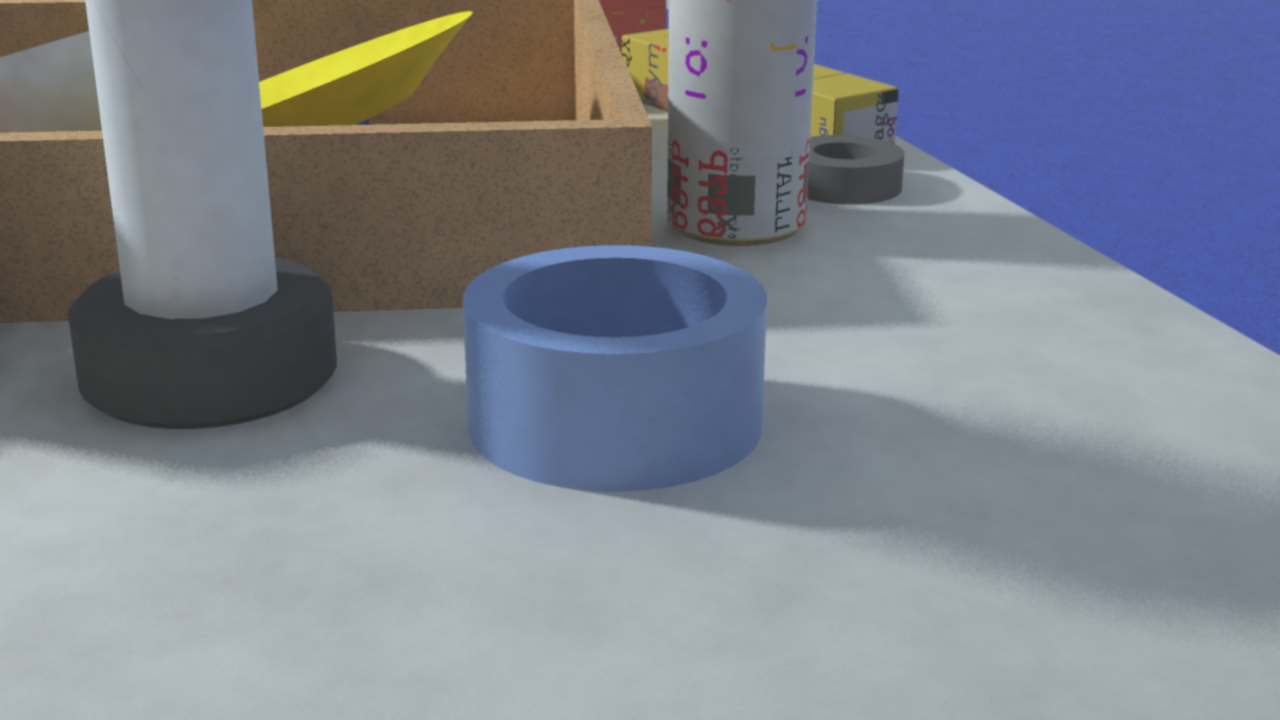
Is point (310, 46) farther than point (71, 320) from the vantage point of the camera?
Yes

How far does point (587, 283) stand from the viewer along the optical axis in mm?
586

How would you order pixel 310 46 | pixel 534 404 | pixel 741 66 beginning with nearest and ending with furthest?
pixel 534 404
pixel 741 66
pixel 310 46

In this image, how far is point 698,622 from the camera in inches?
17.69

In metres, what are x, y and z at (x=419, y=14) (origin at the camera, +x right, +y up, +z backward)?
(-0.123, 0.193, -0.905)

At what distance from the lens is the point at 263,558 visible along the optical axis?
48.0 centimetres

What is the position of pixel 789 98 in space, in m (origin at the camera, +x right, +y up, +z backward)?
(0.066, 0.116, -0.719)

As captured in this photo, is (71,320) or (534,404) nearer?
(534,404)

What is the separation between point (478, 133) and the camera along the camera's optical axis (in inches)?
25.26

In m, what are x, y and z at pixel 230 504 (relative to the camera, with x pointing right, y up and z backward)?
(-0.129, -0.046, -0.511)

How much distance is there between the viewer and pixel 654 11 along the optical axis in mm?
1063

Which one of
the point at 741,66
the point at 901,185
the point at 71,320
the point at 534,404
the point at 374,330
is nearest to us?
the point at 534,404

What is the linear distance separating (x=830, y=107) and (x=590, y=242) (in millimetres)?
234

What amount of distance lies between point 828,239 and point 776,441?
0.716 ft

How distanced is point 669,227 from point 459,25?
13.5cm

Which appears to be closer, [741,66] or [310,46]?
[741,66]

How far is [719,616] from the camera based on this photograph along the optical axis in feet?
1.48

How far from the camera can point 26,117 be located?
0.66 meters

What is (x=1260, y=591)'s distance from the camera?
46.6cm

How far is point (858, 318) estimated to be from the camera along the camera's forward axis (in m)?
0.66

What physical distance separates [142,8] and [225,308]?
106mm

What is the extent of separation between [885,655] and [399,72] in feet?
1.25

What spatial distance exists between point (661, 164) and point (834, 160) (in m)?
0.10
